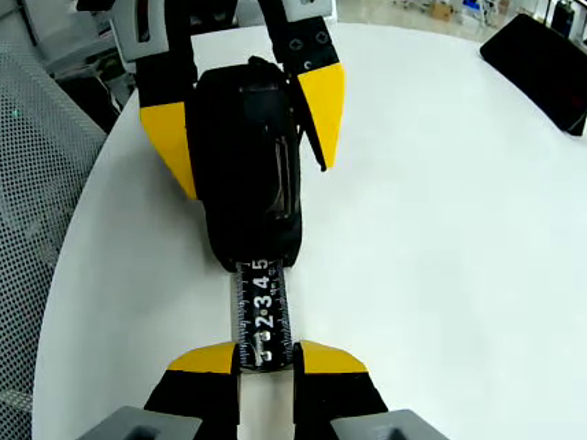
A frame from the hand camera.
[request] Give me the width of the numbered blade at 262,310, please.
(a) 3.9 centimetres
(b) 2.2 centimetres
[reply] (b)
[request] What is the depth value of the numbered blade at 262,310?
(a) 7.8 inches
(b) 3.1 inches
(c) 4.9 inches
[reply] (c)
